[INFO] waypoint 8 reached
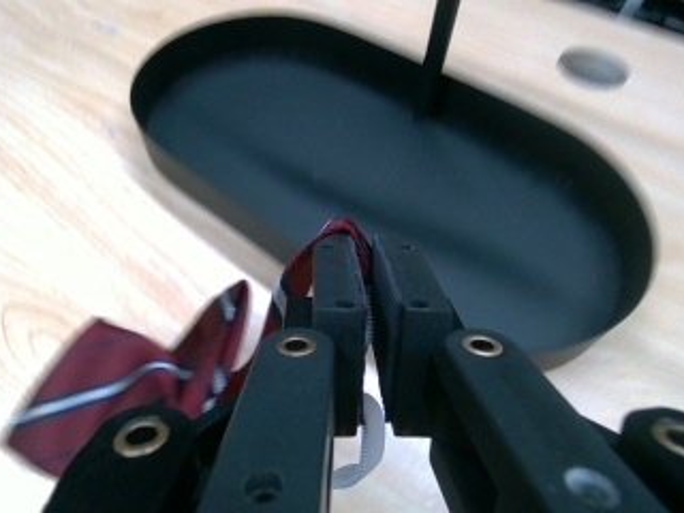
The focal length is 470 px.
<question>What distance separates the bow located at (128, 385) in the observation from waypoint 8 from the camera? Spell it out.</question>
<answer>Nineteen centimetres</answer>
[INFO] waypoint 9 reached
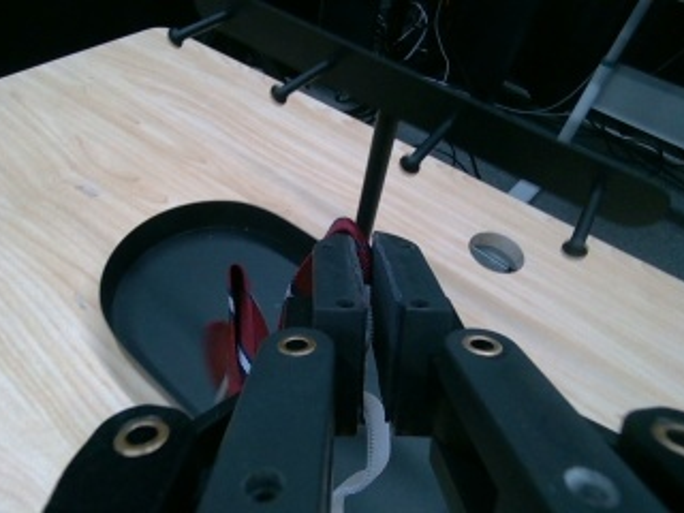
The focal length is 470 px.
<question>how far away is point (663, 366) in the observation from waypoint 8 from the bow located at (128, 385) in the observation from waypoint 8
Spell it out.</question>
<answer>Twenty-three centimetres</answer>
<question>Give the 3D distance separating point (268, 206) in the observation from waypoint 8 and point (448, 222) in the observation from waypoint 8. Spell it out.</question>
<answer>Ten centimetres</answer>
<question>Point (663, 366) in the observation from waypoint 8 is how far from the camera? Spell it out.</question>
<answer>Twenty-one centimetres</answer>
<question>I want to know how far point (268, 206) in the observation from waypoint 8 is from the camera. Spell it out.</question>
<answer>Twenty-five centimetres</answer>
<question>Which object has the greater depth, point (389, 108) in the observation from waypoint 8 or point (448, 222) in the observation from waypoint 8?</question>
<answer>Point (389, 108) in the observation from waypoint 8</answer>
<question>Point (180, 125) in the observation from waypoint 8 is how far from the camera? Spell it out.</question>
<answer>Twenty-eight centimetres</answer>
